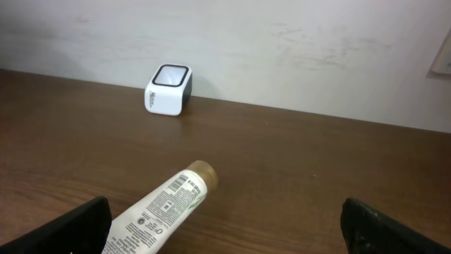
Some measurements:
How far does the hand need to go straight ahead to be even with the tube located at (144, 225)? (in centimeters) That'd be 10.2 centimeters.
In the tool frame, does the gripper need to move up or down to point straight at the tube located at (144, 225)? Move down.
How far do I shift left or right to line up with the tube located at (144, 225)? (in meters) It's 0.083 meters left.
